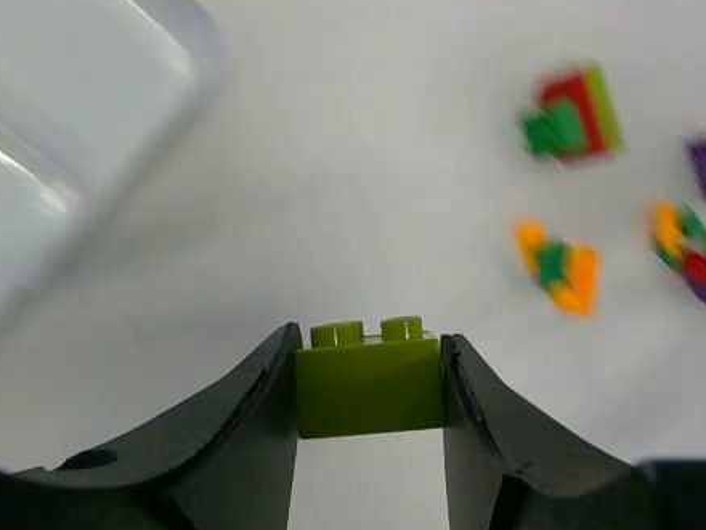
How far does the camera sit from the white tray? Report lengths in inches. Just the number. If it isn't there, say N/A. 10.6
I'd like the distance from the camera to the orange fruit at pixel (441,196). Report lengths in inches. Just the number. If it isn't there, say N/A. N/A
Locate a lime brick with one point. If it isn't there, say N/A. (368,379)
